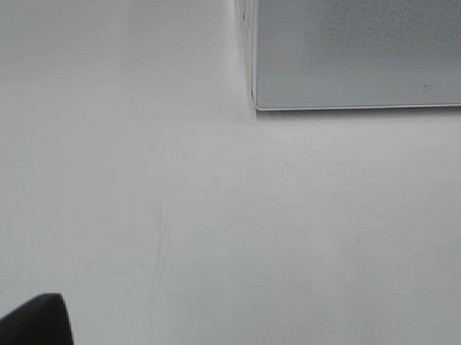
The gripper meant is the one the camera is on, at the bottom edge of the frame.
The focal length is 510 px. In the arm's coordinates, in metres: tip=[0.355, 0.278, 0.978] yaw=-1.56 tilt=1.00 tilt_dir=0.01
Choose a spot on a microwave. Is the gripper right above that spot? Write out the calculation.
Microwave: pixel (337, 38)
Going straight down, the gripper lands: below the image
Gap right in the image ≈ 0.060 m
Gap up in the image ≈ 0.346 m
Image right, in the arm's axes = (cos(yaw), sin(yaw)) = (cos(-1.56), sin(-1.56)) = (0.011, -1.000)
Image up, in the arm's axes = (-sin(yaw), cos(yaw)) = (1.000, 0.011)
Move = gap right * image right + gap up * image up = 0.060 * (0.011, -1.000) + 0.346 * (1.000, 0.011) = (0.347, -0.056) m
Goal = tip + move = (0.355, 0.278) + (0.347, -0.056) = (0.702, 0.222) m
Length of the move = sqrt(0.347^2 + (-0.056)^2) = 0.351 m
Lined up (within 0.02 m)? 0.351 >= 0.02, so no
